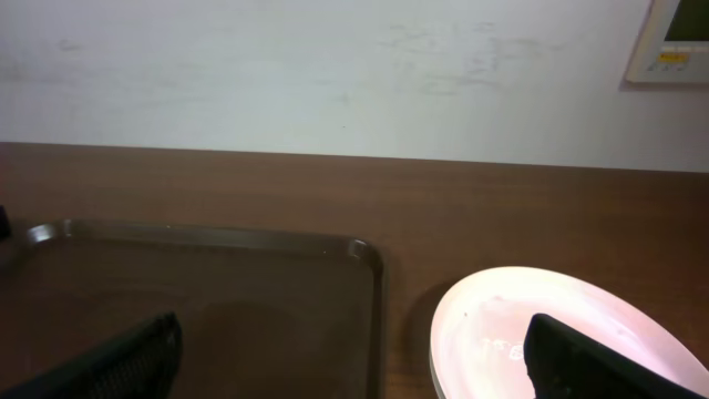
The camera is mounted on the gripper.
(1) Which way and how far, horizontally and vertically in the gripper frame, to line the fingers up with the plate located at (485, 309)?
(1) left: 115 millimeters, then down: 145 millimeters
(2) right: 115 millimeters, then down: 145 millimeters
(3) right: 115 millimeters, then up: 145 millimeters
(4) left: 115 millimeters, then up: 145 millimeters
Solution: 2
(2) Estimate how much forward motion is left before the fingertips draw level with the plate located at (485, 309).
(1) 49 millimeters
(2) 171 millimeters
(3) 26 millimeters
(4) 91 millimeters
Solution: 2
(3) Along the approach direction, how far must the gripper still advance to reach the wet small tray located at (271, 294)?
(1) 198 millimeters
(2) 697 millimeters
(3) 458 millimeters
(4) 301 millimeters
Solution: 1
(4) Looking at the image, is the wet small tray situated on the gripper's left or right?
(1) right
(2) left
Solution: 2
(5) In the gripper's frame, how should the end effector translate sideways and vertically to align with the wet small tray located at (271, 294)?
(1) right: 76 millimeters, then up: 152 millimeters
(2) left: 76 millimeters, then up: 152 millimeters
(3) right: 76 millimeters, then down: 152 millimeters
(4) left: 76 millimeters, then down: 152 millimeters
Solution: 4
